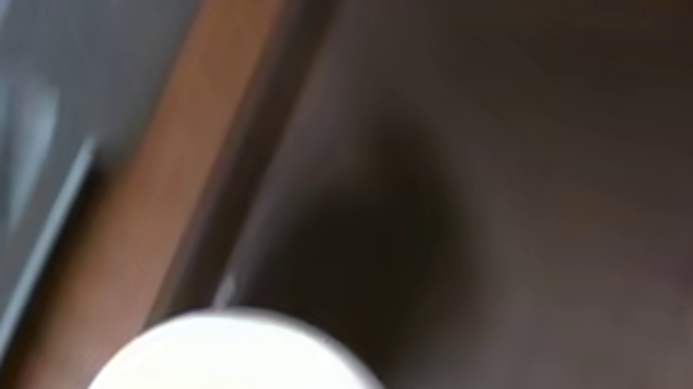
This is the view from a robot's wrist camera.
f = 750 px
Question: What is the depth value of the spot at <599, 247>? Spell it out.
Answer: twenty-four centimetres

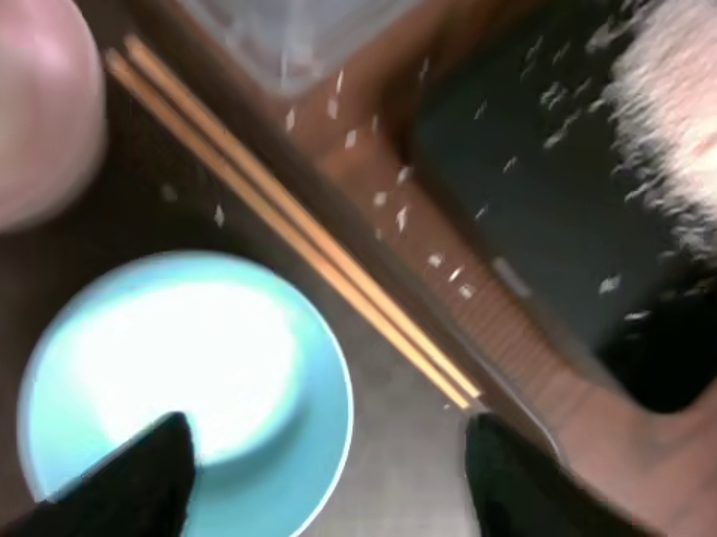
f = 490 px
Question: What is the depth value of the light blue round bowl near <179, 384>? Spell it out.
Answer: twenty-two centimetres

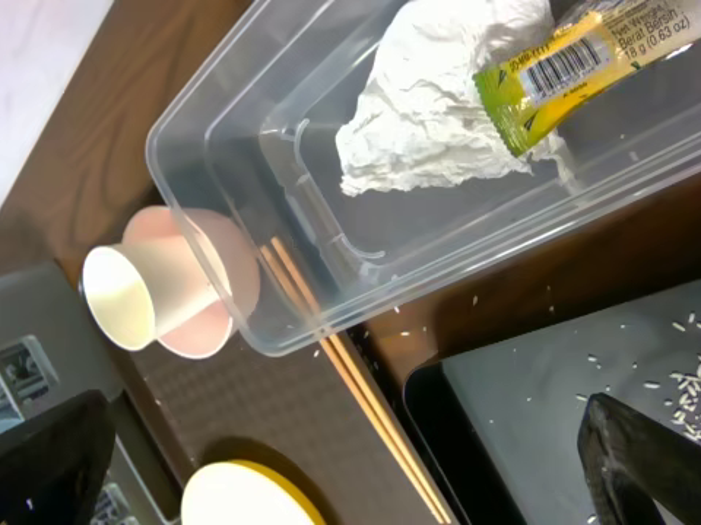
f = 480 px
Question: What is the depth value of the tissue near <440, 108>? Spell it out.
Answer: twenty-four centimetres

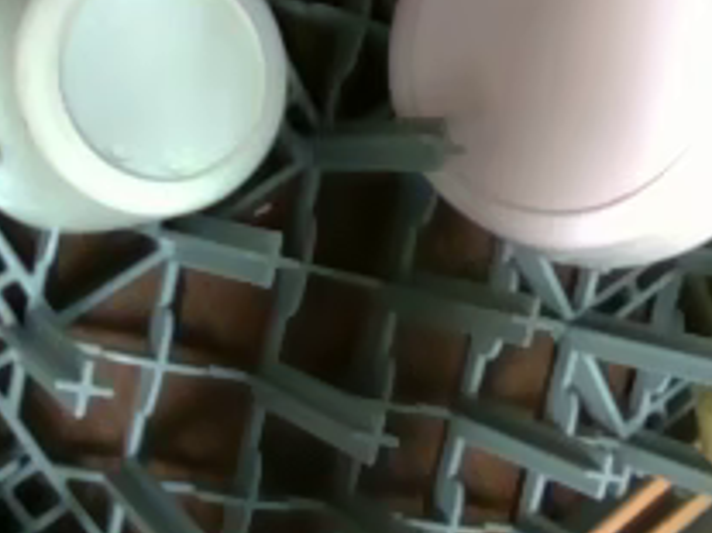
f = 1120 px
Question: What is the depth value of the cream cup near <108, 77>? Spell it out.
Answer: twenty-three centimetres

